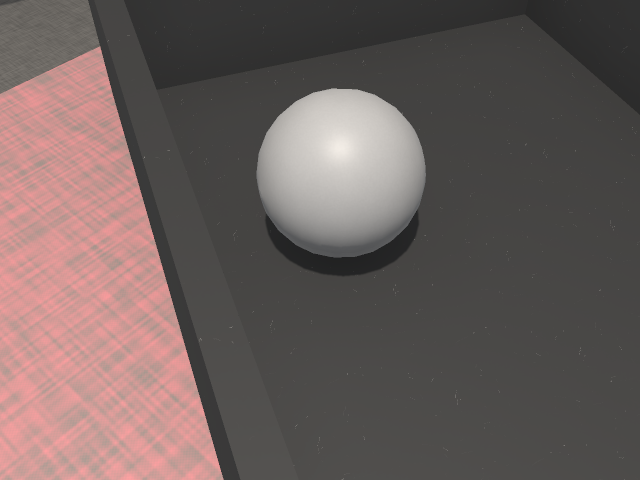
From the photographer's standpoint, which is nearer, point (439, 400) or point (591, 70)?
point (439, 400)

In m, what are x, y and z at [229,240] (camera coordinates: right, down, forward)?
(-0.039, 0.000, 0.296)

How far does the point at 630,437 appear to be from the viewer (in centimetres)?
23.3

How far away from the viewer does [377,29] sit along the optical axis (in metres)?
0.396

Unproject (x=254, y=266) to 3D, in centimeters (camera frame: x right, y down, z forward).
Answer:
(-2.7, 1.1, 28.6)

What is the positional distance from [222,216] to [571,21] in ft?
0.757

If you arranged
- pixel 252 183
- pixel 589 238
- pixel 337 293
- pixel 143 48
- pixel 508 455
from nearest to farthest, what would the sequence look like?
pixel 508 455 → pixel 337 293 → pixel 589 238 → pixel 252 183 → pixel 143 48

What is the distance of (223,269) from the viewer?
0.285 metres

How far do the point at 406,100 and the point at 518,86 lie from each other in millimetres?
63

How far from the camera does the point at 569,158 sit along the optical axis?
333mm

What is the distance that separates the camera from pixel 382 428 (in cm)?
23.6

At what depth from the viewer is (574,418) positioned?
0.781 ft

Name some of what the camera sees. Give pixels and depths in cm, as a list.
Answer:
- ball [341, 172]: 24.2 cm

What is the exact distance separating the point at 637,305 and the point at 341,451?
5.22 inches

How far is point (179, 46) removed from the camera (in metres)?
0.359

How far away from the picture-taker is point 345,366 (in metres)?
0.253

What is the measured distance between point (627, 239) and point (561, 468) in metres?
0.116
